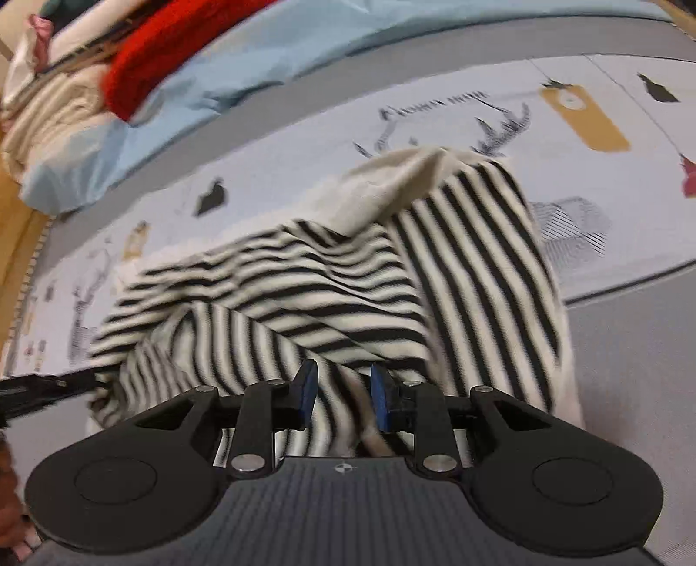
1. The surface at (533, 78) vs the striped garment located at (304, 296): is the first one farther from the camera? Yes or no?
yes
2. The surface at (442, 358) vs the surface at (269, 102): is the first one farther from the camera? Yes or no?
no
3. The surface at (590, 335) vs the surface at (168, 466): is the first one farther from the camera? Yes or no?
yes
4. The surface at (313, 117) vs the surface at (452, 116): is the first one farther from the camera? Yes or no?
yes
